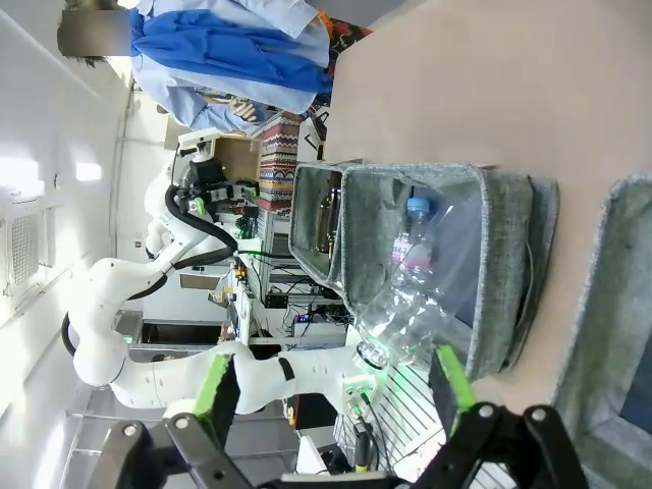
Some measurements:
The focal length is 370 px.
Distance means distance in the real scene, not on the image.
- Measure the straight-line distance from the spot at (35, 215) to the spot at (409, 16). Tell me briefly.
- 3.23 m or so.
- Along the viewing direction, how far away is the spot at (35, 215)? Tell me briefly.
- Somewhere near 2.43 m.
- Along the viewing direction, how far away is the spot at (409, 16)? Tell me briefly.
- Depth: 0.57 m.
